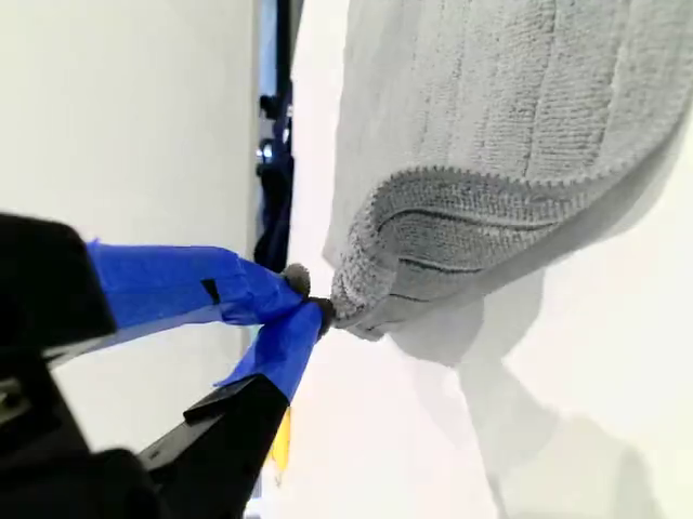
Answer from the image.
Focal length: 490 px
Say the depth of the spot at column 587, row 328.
114 millimeters
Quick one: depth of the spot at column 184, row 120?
639 millimeters
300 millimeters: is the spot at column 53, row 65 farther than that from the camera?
yes
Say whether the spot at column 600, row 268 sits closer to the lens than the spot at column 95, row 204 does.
yes
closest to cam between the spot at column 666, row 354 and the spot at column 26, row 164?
the spot at column 666, row 354
